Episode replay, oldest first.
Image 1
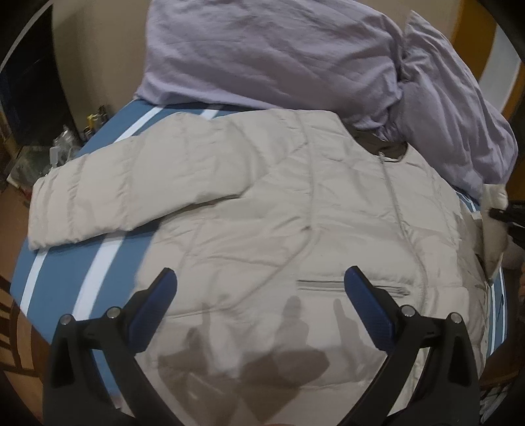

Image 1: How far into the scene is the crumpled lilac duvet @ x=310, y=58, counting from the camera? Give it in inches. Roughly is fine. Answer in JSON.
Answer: {"result_in": 11}
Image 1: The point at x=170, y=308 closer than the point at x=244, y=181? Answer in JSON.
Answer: {"result": true}
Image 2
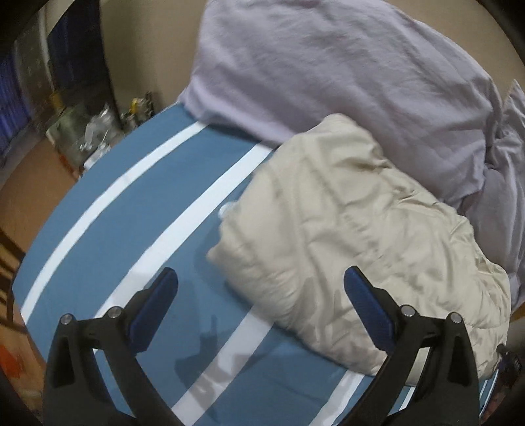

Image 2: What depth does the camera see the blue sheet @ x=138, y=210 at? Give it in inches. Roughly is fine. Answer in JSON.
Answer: {"result_in": 9}
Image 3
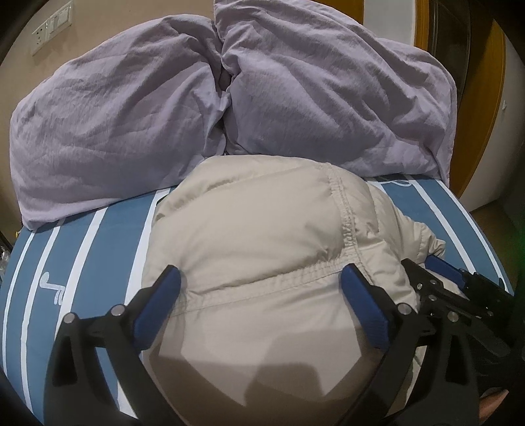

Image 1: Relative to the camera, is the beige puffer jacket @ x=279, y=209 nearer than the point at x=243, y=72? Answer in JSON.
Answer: {"result": true}
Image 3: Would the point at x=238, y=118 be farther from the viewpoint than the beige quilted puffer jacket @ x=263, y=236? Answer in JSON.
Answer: {"result": true}
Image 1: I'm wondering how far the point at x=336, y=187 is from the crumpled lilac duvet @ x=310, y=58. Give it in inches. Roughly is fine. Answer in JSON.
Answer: {"result_in": 10}
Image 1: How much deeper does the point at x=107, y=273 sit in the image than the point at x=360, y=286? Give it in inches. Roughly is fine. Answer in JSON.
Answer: {"result_in": 3}
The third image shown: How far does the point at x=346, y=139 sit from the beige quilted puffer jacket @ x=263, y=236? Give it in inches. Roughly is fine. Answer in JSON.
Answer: {"result_in": 10}
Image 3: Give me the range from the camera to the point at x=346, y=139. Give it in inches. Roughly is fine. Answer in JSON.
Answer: {"result_in": 11}
